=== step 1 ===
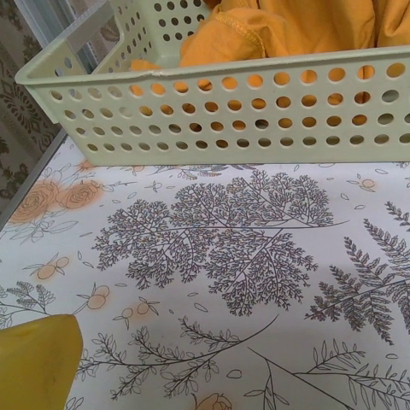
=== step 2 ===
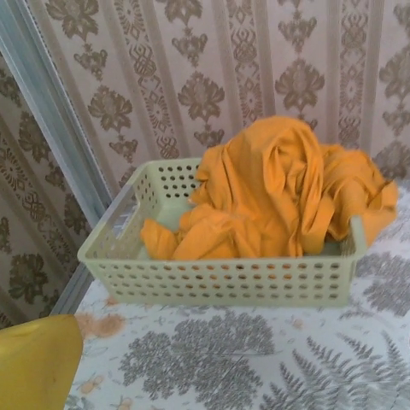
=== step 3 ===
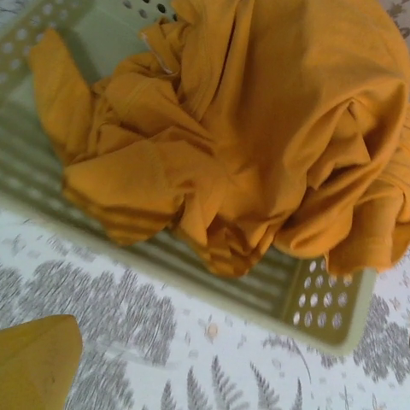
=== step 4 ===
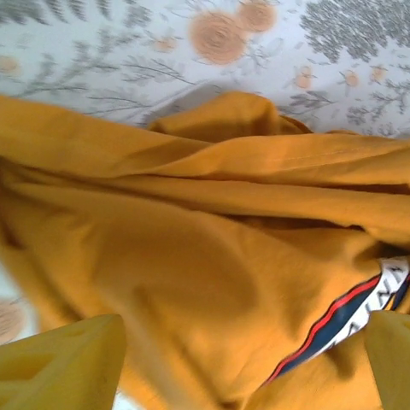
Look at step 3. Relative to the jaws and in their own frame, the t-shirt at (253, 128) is 0.01 m right, 0.02 m up and 0.17 m forward.
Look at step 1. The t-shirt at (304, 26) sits 0.25 m from the gripper's fingertips.
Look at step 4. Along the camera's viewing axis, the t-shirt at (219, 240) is 0.16 m out.
